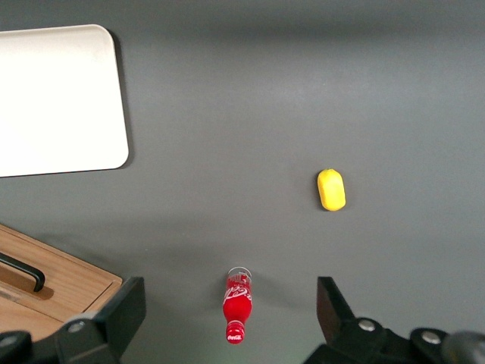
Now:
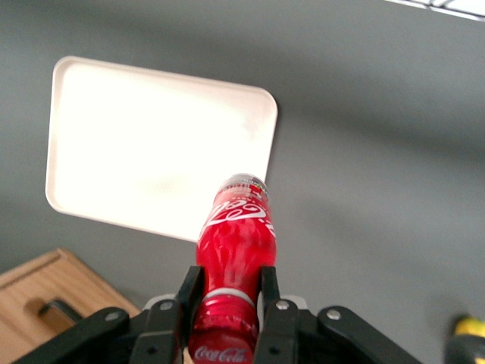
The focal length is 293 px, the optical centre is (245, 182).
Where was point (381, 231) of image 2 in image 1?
[231, 118]
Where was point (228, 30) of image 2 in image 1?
out of view
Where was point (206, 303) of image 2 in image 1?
moved
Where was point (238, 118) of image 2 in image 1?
[85, 55]
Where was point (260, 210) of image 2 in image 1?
moved
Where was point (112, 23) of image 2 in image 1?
out of view
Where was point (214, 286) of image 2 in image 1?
moved
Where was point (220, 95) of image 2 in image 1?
[64, 39]
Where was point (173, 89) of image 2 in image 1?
[23, 45]
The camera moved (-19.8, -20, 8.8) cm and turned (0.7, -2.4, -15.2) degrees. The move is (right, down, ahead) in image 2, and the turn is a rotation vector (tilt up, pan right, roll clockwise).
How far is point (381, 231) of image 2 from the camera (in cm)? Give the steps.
Same point in image 1: (231, 118)
Lens distortion: small
With the camera's turn undone = (231, 118) rotated by (-0.7, 2.4, 15.2) degrees = (260, 122)
Parallax in x = 260 − 381 = -121 px
Pixels from centre = 260 − 245 = 15 px
Depth = (focal length × move right − pixels from centre × move ahead) ÷ parallax = (293 × (-19.8) − 15 × 8.8) ÷ (-121) = (-5801.4 − 132) ÷ (-121) = -5933.4 ÷ (-121) = 49.0 cm
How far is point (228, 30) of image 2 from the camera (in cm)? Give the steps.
Same point in image 1: out of view, so can't triangulate
Estimated depth ≈ 46.2 cm
